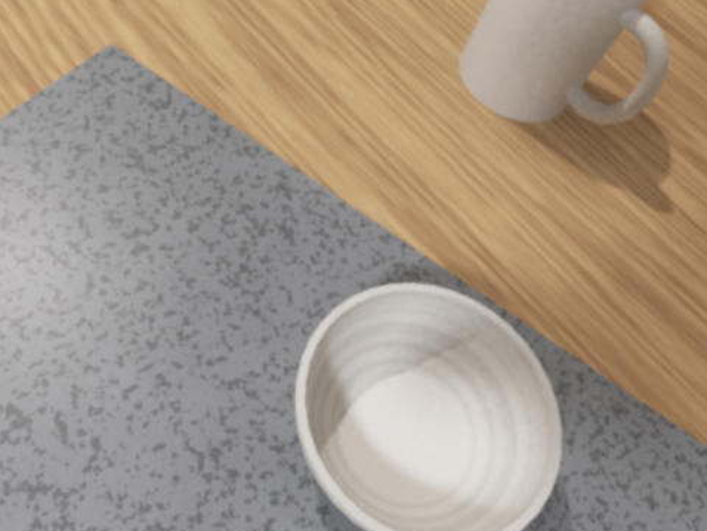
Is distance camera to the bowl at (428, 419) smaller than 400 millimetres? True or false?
True
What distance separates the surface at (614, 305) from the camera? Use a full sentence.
The camera sees the surface at (614, 305) at a depth of 327 millimetres.
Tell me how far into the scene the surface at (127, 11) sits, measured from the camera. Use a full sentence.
Looking through the camera, the surface at (127, 11) is about 349 millimetres away.
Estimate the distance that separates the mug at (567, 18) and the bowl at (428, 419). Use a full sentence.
The real-world distance between the mug at (567, 18) and the bowl at (428, 419) is approximately 202 millimetres.
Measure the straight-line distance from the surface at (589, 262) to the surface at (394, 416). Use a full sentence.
The surface at (589, 262) and the surface at (394, 416) are 141 millimetres apart.
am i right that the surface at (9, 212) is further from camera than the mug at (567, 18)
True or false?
False
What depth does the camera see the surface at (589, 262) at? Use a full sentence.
The image puts the surface at (589, 262) at a depth of 337 millimetres.
